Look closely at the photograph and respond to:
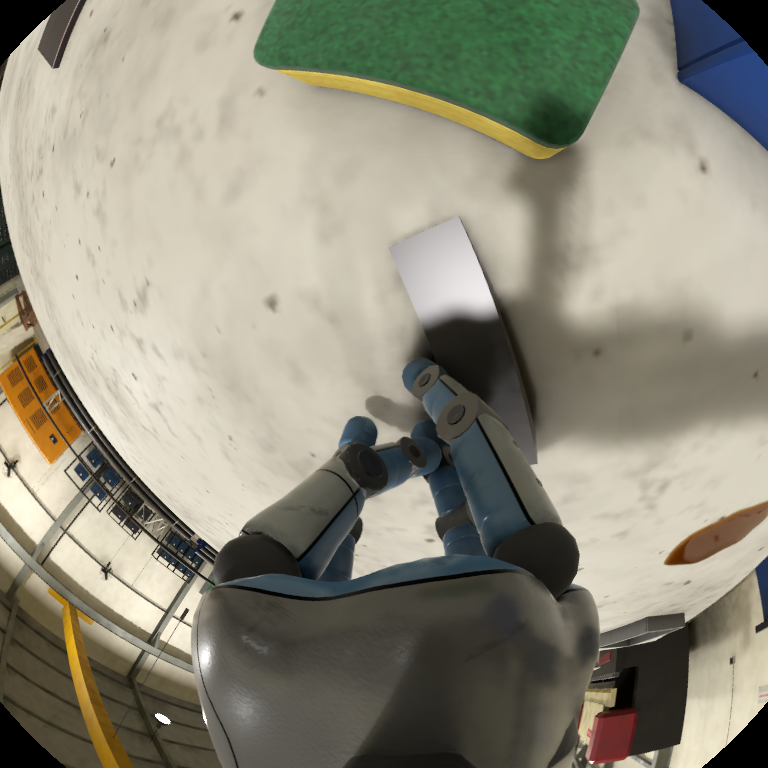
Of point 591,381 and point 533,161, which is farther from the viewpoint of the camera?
point 591,381

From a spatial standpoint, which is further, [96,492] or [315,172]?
[96,492]

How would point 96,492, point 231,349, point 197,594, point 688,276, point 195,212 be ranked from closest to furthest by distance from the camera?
1. point 688,276
2. point 195,212
3. point 231,349
4. point 96,492
5. point 197,594

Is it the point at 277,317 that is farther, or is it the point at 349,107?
the point at 277,317

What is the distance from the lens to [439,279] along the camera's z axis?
0.326 ft

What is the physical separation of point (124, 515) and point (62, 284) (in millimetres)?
13472

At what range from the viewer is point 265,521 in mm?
47

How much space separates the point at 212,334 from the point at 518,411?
0.171 meters

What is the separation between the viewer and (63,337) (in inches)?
12.67

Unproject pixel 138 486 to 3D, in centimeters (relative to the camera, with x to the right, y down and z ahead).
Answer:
(-573.6, 239.5, 508.0)

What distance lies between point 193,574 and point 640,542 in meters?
14.914

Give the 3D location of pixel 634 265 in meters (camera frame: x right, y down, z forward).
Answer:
(0.088, -0.042, 0.074)

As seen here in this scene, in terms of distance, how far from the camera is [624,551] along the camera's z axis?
6.36 inches

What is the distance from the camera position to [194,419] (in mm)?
237

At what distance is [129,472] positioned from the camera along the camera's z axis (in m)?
4.923

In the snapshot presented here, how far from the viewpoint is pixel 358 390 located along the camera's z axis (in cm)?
14.9

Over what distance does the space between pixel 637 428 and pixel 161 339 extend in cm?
30.9

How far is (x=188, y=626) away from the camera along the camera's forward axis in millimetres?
8804

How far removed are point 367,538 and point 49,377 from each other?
12.086 meters

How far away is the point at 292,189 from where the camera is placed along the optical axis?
9.9cm

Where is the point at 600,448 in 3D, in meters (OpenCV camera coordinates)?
(0.108, 0.032, 0.120)

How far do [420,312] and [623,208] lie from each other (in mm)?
85

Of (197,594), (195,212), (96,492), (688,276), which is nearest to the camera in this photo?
(688,276)
